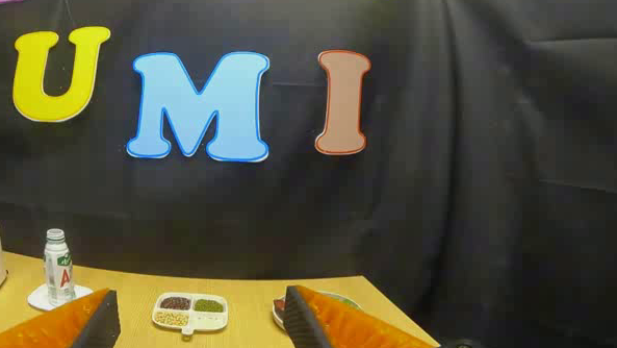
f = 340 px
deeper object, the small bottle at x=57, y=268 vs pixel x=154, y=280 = Pixel x=154, y=280
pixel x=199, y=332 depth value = 579 mm
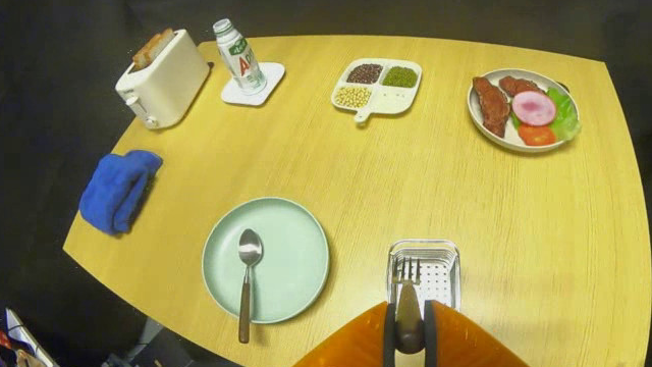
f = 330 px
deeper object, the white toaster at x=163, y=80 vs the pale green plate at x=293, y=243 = The white toaster
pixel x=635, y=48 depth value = 422 mm
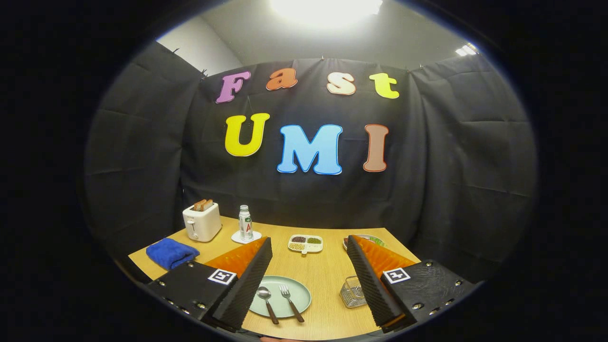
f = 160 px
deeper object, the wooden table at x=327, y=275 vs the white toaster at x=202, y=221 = The white toaster
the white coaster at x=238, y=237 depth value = 634 mm
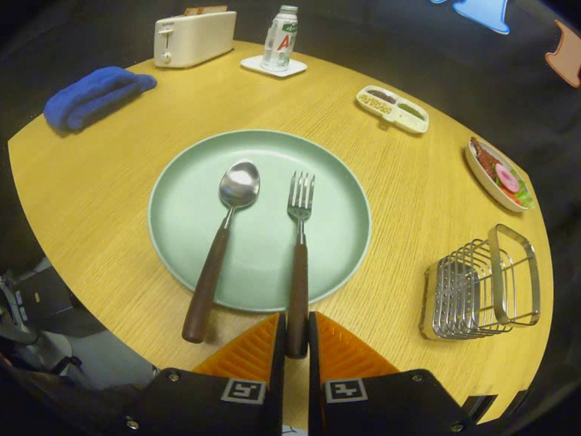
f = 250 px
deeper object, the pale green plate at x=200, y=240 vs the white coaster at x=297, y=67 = The white coaster
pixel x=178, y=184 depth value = 219 mm
